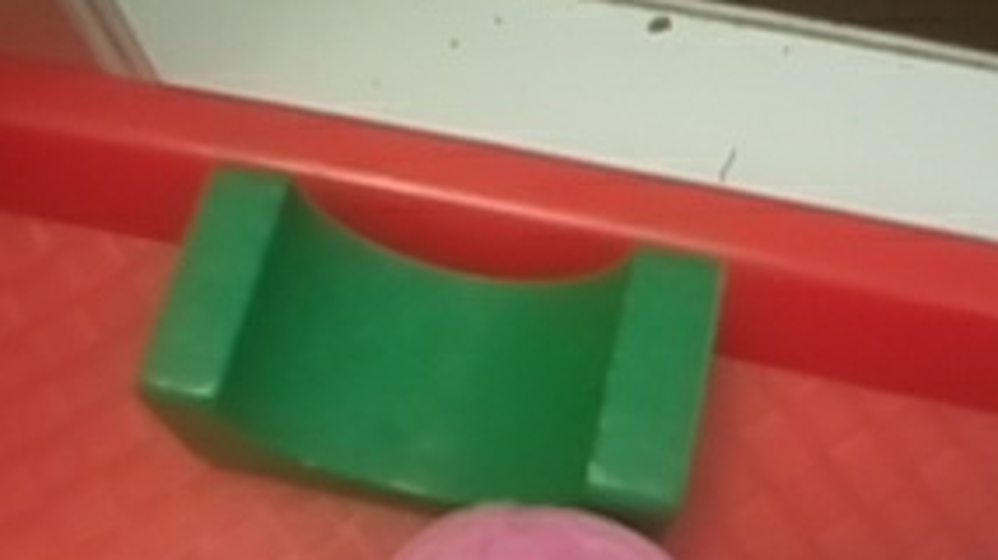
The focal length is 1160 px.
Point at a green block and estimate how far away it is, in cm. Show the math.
Pixel: (320, 358)
Edge pixels: (167, 304), (700, 408)
Size in the image = sqrt((700 - 167)^2 + (408 - 304)^2) = 543 px
Actual size: about 6.2 cm
Distance from the camera = focal length * actual size / size in the image = 1160 * 6.2 / 543 = 13.2 cm
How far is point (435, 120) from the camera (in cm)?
18.4
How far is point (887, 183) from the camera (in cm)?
17.5
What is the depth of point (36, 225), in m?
0.175
